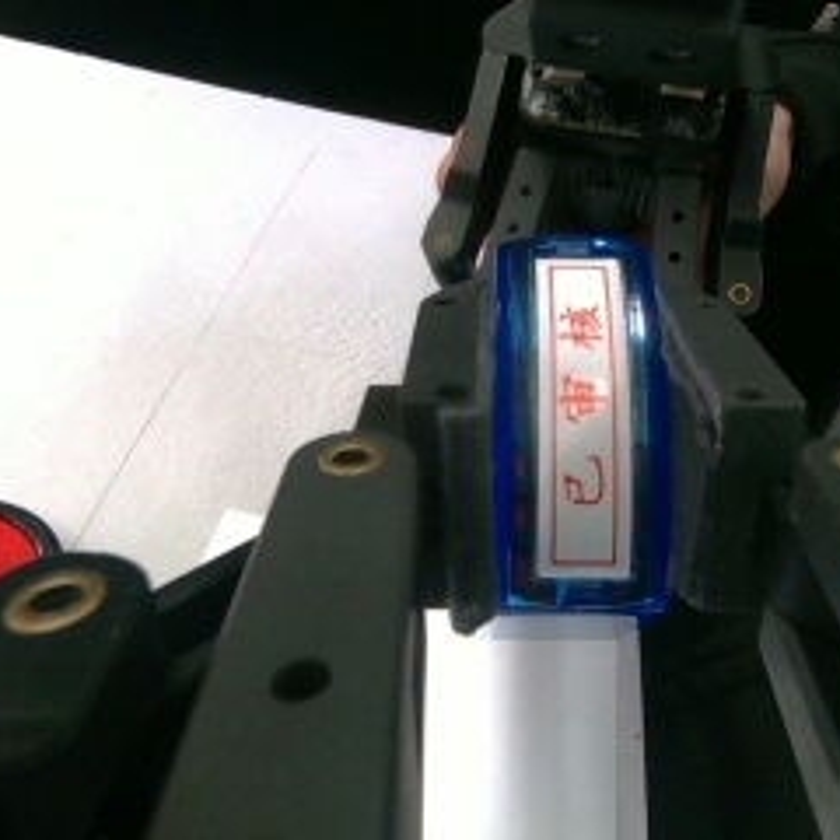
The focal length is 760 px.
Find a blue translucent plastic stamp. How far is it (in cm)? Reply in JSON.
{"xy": [579, 358], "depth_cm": 10.8}
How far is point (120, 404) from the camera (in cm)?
30.4
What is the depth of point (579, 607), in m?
0.105
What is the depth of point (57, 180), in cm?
40.2
